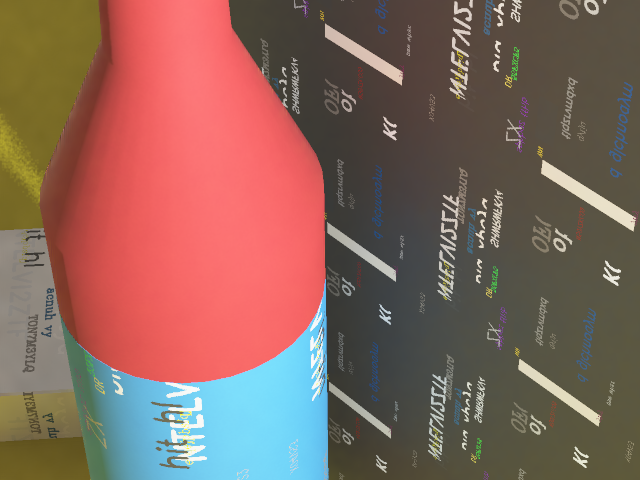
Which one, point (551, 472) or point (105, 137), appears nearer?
point (105, 137)

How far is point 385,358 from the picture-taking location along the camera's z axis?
0.519m

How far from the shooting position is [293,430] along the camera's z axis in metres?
0.478

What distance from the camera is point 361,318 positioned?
51.6cm

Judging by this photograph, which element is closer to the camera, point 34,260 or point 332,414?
point 332,414

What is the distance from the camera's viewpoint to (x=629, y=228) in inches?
15.64

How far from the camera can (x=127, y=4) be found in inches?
15.04

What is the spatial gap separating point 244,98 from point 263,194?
0.025 meters

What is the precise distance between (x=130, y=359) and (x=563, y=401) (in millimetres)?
120

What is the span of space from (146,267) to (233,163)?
0.113ft

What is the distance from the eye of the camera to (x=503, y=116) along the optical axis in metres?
0.410

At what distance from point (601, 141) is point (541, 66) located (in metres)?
0.023

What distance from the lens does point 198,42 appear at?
15.39 inches

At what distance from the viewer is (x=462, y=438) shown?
0.510m

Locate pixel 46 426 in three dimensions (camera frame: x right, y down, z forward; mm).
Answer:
(-101, 69, 611)

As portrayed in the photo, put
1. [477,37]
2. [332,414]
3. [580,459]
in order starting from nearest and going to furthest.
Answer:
[477,37]
[580,459]
[332,414]

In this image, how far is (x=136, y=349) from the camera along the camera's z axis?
436 millimetres

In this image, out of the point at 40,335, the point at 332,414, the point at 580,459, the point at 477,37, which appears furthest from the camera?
the point at 40,335

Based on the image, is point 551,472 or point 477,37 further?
point 551,472

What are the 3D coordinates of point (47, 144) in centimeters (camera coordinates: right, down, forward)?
(-12.0, -4.2, 73.0)

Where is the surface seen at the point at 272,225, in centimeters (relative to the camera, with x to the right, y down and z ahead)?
(-1.2, -0.4, 42.0)

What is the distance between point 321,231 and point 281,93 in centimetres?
5.6

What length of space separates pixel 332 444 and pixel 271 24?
175mm
